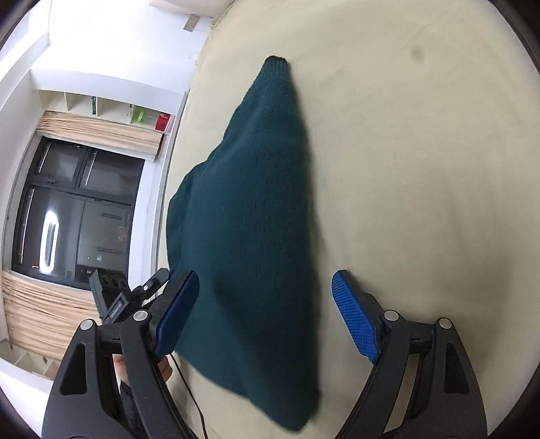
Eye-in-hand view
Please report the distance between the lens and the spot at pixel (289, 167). approx. 136 mm
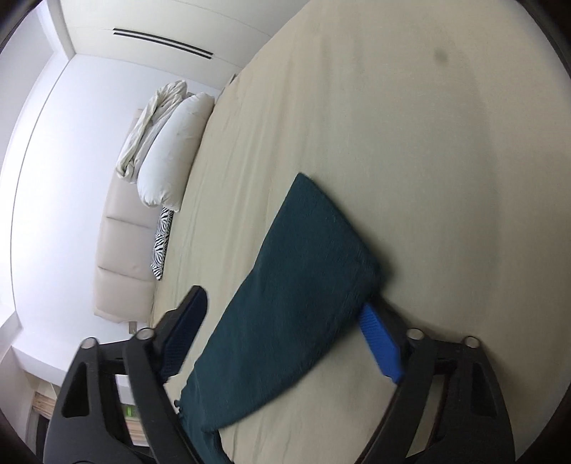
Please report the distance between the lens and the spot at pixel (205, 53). approx. 1546 mm
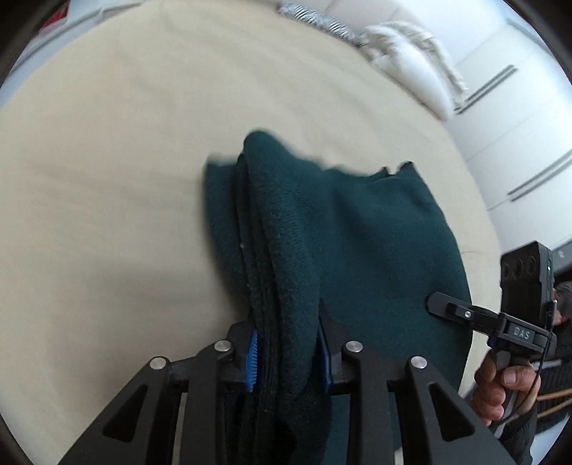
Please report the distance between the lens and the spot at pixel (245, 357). approx. 70 mm
